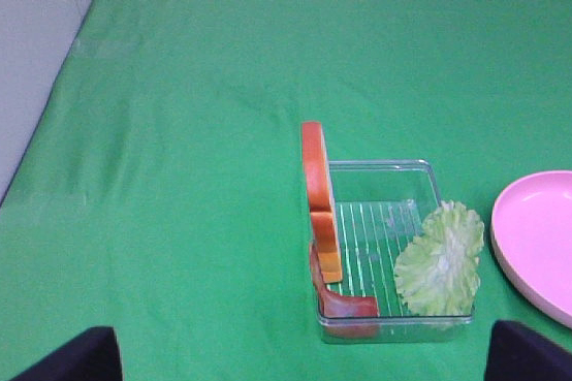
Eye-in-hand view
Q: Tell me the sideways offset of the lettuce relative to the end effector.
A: 131 mm to the right
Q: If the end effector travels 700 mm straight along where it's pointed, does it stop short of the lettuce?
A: no
